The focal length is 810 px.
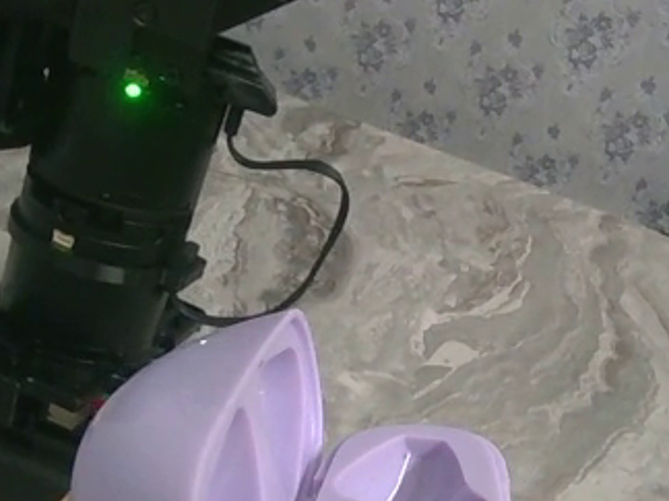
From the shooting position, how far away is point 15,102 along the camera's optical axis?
25.6cm

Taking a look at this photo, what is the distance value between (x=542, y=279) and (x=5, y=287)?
0.374 metres

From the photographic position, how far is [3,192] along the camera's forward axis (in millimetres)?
524

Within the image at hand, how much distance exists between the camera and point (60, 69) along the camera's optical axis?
0.257m

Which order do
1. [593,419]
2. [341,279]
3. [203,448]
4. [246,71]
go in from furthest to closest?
[341,279]
[593,419]
[246,71]
[203,448]

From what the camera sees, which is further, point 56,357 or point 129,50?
point 56,357

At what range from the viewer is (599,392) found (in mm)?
476

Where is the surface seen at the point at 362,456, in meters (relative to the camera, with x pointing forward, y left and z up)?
(0.088, -0.003, -0.023)

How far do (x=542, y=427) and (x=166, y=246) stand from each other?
261 mm

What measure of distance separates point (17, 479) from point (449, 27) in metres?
0.538

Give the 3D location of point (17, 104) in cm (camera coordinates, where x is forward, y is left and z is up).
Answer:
(25.7, 9.6, 4.4)

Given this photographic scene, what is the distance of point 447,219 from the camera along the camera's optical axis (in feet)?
1.945

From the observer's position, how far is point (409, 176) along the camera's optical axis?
63.1 centimetres

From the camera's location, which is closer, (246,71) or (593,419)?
(246,71)

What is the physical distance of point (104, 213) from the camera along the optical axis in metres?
0.262

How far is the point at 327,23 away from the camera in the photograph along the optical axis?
73.8 cm

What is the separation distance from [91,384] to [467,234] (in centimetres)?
36.4

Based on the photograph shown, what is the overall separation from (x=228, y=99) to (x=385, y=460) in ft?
0.595

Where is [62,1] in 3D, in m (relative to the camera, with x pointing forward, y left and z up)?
(0.231, 0.073, 0.067)

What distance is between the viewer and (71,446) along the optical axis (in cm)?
28.0

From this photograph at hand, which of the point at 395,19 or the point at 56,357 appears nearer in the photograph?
the point at 56,357

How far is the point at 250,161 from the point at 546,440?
0.859ft

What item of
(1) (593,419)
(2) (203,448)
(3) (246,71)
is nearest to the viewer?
(2) (203,448)
